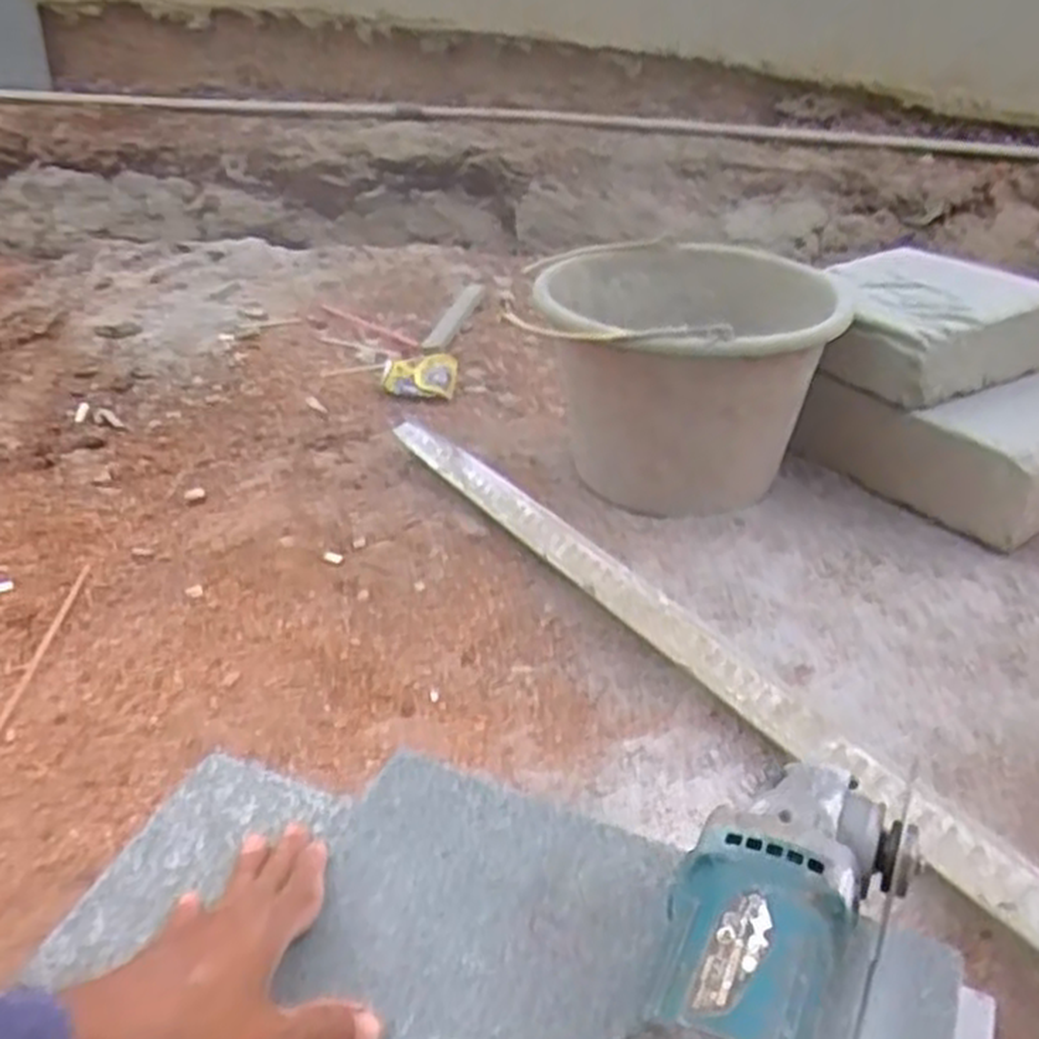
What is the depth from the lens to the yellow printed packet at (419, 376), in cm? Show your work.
Opposite edges: (381, 373), (457, 378)
True size across the line of sight ≈ 9.6 cm
Size in the image = √((457 − 381)² + (378 − 373)²) = 76 px
Focal length ≈ 950 px
Distance from the camera = focal length × true size ÷ size in the image = 950 × 9.6 ÷ 76 = 120.0 cm
